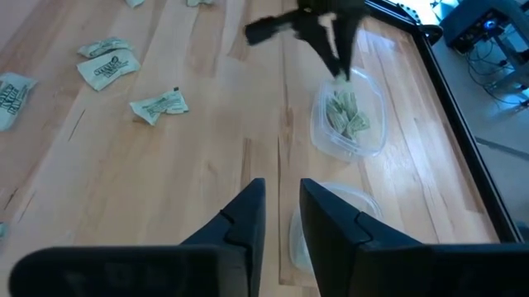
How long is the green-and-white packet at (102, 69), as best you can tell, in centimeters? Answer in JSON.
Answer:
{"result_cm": 6.0}
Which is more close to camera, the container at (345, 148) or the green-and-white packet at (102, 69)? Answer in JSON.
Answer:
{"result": "green-and-white packet"}
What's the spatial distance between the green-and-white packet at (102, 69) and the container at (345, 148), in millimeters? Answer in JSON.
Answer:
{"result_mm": 309}
